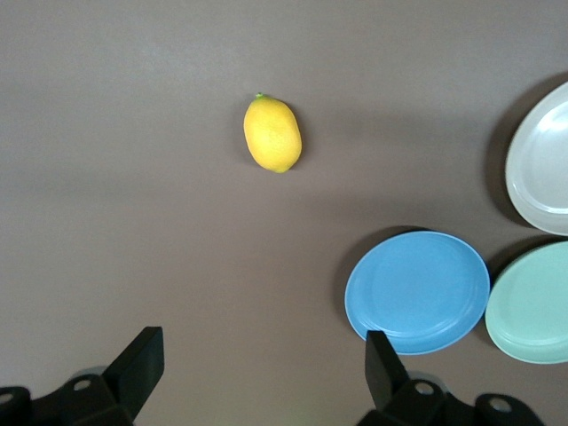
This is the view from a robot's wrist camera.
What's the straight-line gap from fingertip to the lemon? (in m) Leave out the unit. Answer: 0.263
